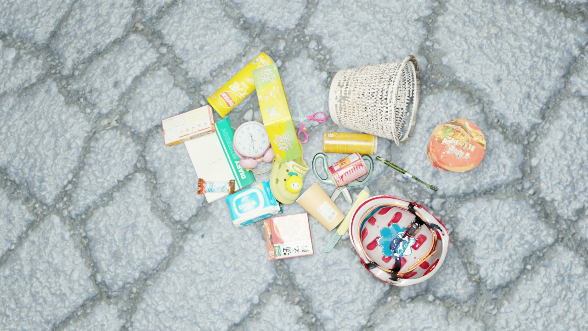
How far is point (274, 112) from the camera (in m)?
1.06
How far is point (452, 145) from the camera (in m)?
1.05
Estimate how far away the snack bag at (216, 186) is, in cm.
117.7
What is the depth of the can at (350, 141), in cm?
115.6
